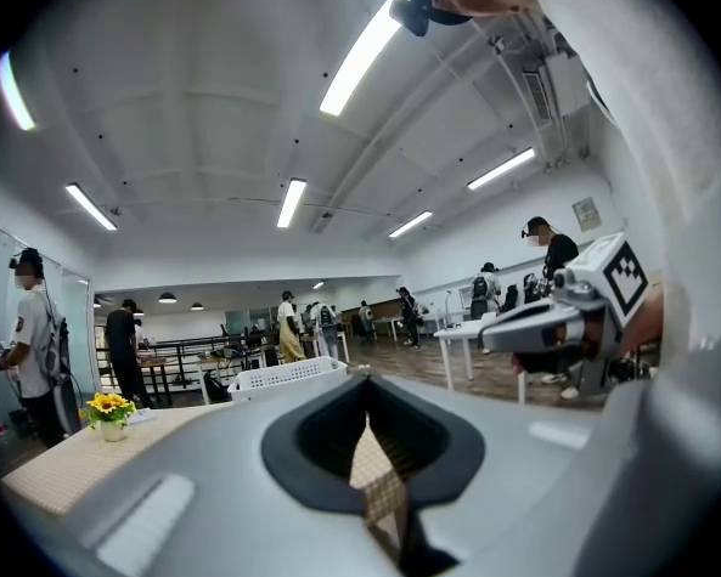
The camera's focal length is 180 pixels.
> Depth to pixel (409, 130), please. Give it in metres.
Somewhere near 1.937 m.
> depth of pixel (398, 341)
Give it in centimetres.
Around 510.6 cm.
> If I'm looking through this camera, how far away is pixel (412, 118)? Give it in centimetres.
181.2 cm, roughly.
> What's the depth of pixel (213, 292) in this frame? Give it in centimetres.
About 492.2 cm from the camera.
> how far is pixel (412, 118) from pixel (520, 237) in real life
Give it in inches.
They're about 124.3 in apart.
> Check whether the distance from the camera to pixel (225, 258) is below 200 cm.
no
